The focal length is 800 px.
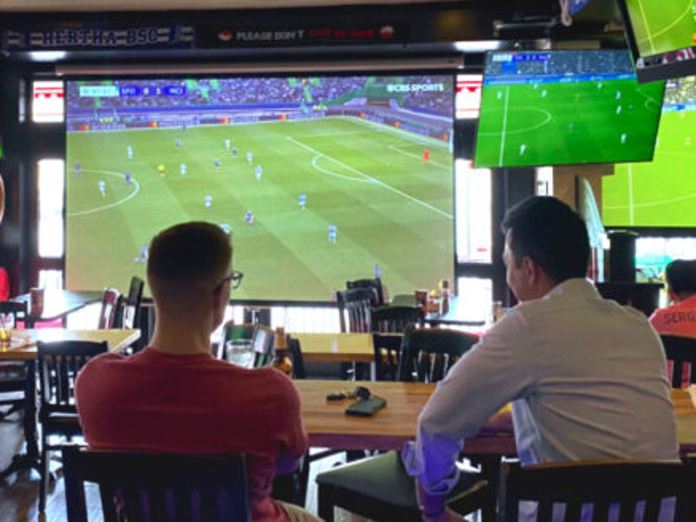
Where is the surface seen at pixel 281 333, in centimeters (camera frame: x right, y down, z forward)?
(-33, 36, 395)

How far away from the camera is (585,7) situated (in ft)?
18.1

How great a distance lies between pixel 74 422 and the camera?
3853 mm

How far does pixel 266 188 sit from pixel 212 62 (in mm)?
1268

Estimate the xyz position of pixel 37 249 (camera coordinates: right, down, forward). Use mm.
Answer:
(-3089, -119, 7771)

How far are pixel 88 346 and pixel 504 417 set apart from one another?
2.18 m

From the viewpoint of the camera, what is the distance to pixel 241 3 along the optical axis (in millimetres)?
6549

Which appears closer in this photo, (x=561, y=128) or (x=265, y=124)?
(x=561, y=128)

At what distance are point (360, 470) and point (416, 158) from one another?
16.6ft

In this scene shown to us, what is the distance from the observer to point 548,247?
1.99 m

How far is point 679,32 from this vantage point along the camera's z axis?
10.8 ft

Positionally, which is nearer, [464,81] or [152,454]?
[152,454]

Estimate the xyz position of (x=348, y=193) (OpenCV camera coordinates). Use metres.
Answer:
(0.00, -0.64, 7.55)

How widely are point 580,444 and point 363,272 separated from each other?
572 centimetres

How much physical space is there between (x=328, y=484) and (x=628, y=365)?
1144 millimetres

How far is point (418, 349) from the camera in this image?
11.1 feet

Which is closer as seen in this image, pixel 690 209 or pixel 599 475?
pixel 599 475

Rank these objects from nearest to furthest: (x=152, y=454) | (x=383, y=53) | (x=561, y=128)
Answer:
(x=152, y=454), (x=561, y=128), (x=383, y=53)

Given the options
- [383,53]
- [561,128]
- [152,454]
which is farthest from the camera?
[383,53]

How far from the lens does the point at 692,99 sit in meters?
6.88

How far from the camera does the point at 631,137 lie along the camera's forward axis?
585 centimetres

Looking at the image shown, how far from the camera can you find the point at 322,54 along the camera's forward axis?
7265 millimetres

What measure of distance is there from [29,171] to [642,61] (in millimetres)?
6043
